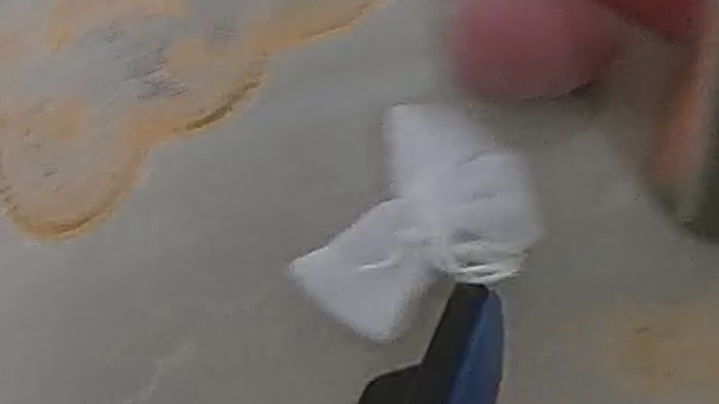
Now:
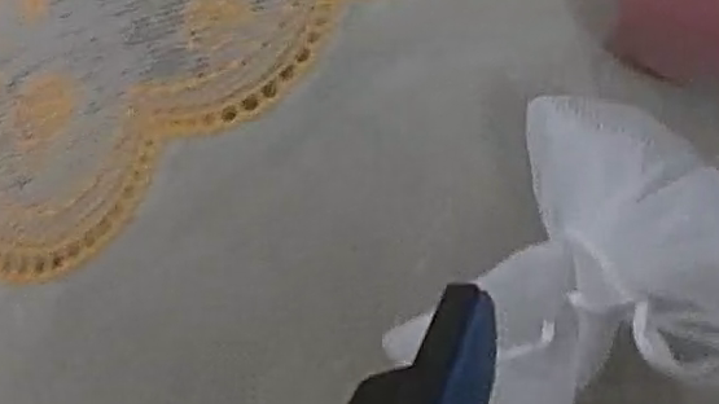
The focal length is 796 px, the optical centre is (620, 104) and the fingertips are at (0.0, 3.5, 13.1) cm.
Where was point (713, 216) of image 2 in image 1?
[501, 182]
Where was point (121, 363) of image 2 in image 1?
[116, 293]
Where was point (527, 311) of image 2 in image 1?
[376, 245]
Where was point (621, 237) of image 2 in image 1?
[438, 195]
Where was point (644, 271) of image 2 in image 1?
[450, 216]
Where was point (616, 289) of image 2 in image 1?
[430, 228]
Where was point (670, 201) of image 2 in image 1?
[472, 171]
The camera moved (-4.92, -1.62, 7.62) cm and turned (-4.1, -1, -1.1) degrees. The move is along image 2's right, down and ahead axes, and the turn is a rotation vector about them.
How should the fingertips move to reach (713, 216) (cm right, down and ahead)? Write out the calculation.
In image 1: (501, 182)
Lens distortion: small
Without the rotation = (501, 182) rotated by (4.1, 1, 1.1) degrees = (515, 123)
Parallax in x = 515 - 713 = -198 px
Pixels from centre = 515 - 620 = -105 px
Depth = (focal length * move right - pixels from centre * move ahead) / parallax = (796 * (-4.92) - (-105) * 7.62) / (-198) = (-3916.32 - (-800.1)) / (-198) = -3116.22 / (-198) = 15.7 cm
Right of the camera = (x - centre x) * depth / focal length = (713 - 620) * 15.7 / 796 = 1.8 cm
Down from the camera = (y - centre y) * depth / focal length = (216 - 104) * 15.7 / 796 = 2.2 cm
From the fingertips = (right, down, depth) - fingertips = (1.8, 2.2, 15.7) - (0.0, 3.5, 13.1) = (1.8, -1.3, 2.6) cm
Between the fingers? no
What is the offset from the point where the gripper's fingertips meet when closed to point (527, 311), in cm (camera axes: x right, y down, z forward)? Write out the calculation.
In image 1: (376, 245)
Lens distortion: too large to triangulate
Depth by eye: about 14.7 cm
Right of the camera = (x - centre x) * depth / focal length = (527 - 620) * 14.7 / 796 = -1.7 cm
Down from the camera = (y - centre y) * depth / focal length = (311 - 104) * 14.7 / 796 = 3.8 cm
From the fingertips = (right, down, depth) - fingertips = (-1.7, 3.8, 14.7) - (0.0, 3.5, 13.1) = (-1.7, 0.3, 1.6) cm
Between the fingers? maybe
